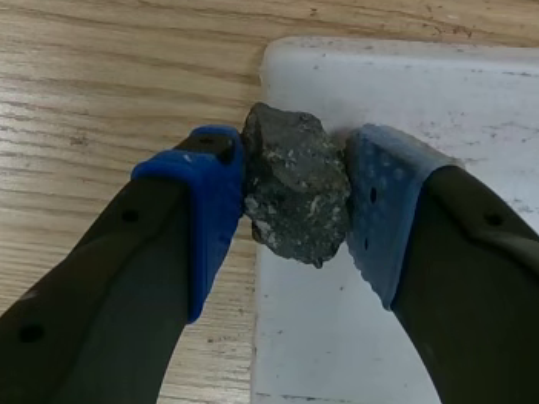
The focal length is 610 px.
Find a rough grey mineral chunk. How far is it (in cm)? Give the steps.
Pixel: (295, 183)
Opposite edges: (244, 186), (348, 183)
Apparent size = √((348 - 244)² + (186 - 183)²) = 104 px
Physical size ≈ 2.3 cm
Depth = focal length · physical size / apparent size = 610 · 2.3 / 104 = 13.5 cm
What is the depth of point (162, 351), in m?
0.11
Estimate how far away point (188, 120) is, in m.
0.13
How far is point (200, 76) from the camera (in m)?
0.13
